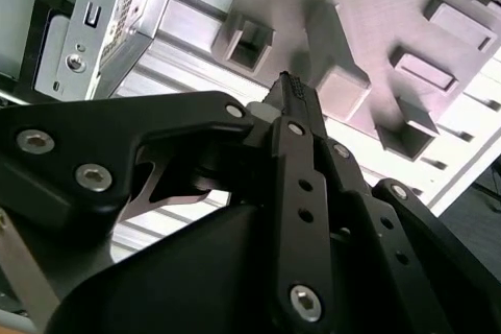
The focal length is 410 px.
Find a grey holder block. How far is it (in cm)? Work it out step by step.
Location: (475, 34)
Edges: (428, 6), (491, 44)
Size in the image = √((491 - 428)² + (44 - 6)²) = 74 px
True size ≈ 6.1 cm
Distance from the camera = focal length · true size / size in the image = 410 · 6.1 / 74 = 33.8 cm
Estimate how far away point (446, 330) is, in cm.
7.2
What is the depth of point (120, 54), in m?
0.30
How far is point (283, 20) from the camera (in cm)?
34.6
